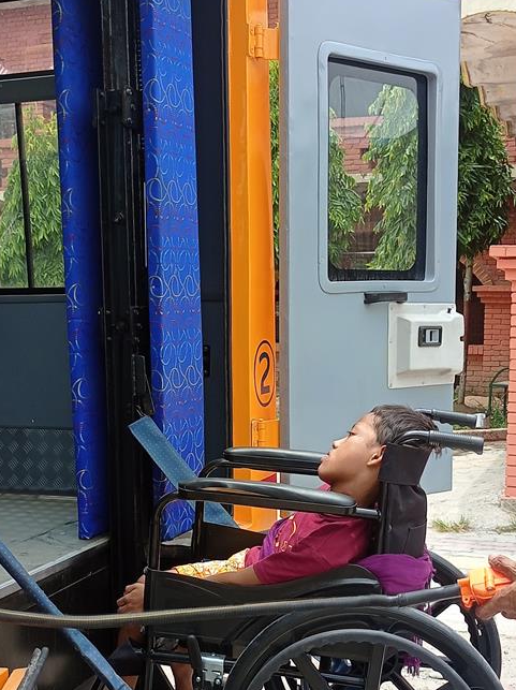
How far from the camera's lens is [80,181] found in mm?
3348

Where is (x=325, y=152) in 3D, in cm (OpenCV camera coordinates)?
(23, -64, 345)

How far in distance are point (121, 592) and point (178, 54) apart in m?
1.79

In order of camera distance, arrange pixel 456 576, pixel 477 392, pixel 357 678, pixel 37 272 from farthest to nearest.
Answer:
pixel 477 392
pixel 37 272
pixel 456 576
pixel 357 678

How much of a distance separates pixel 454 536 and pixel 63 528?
15.2ft

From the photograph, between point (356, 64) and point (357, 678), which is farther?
point (356, 64)

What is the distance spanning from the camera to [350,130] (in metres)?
3.61

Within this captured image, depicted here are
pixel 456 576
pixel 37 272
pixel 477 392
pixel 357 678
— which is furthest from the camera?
pixel 477 392

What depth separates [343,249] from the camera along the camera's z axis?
3.54m

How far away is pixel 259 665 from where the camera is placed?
222 cm

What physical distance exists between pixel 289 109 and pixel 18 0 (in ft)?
6.60

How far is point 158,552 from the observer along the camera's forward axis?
106 inches

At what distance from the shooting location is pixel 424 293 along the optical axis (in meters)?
3.77

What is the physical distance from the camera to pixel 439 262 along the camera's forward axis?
381 cm

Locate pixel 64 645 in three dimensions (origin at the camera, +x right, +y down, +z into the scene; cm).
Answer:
(-58, 91, 296)

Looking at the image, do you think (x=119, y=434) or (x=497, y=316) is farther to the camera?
(x=497, y=316)

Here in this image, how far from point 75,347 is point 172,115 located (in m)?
0.81

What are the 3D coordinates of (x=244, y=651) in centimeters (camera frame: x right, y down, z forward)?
(-3, 70, 223)

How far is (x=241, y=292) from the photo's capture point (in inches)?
141

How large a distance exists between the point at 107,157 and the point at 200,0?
792mm

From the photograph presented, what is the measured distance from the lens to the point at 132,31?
3.33 m

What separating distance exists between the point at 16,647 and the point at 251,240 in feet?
5.42
